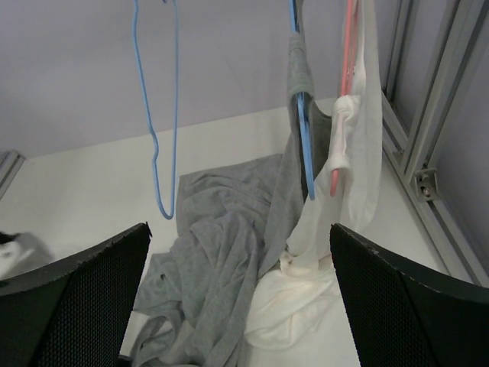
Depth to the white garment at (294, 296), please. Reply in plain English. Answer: Around 0.441m.
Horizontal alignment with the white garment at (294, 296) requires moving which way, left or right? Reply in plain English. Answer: Right.
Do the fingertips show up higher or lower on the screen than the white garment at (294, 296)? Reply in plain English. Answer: In the shot, the fingertips appear higher than the white garment at (294, 296).
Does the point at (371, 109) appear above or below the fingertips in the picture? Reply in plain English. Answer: In the picture, the point at (371, 109) is above the fingertips.
